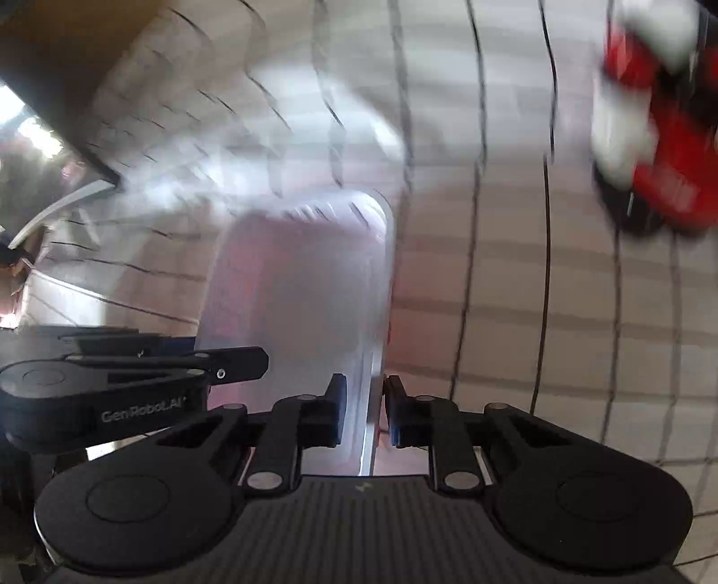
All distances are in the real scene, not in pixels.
[INFO] Euclidean distance the spot at 487,144 to the spot at 552,206: 0.055 m
[INFO] 3D dist the spot at 545,43 to the spot at 290,26: 0.160 m
[INFO] the spot at 552,206 depth value: 0.177 m
[INFO] closer to camera (the spot at 102,192 vs the spot at 545,43): The spot at 545,43
[INFO] d(the spot at 509,467, the spot at 610,199): 0.175 m
